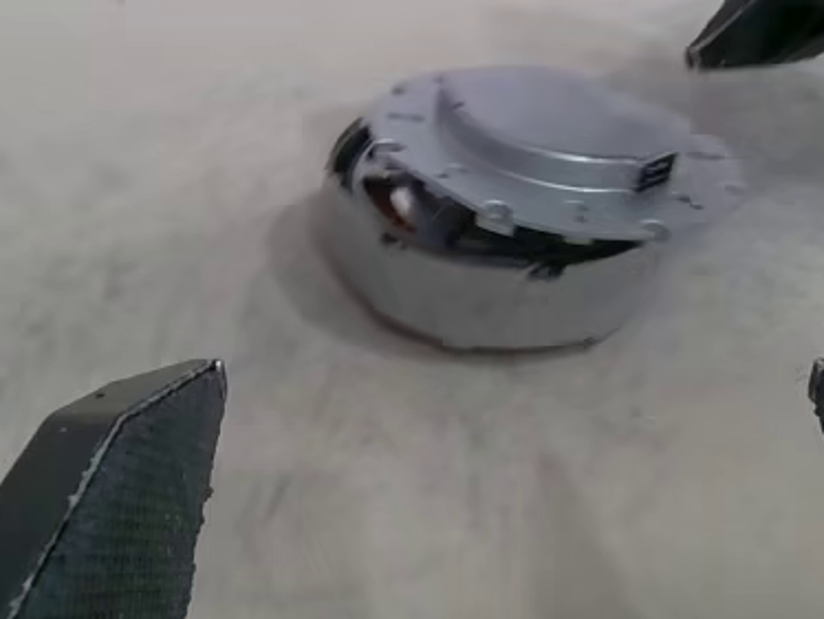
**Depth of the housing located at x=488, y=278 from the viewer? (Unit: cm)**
18.4 centimeters.

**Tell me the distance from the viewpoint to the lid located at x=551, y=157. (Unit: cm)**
18.5 centimeters.

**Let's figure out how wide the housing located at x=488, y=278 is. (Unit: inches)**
3.7 inches.

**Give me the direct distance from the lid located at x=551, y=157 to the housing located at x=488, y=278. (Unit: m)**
0.029 meters.

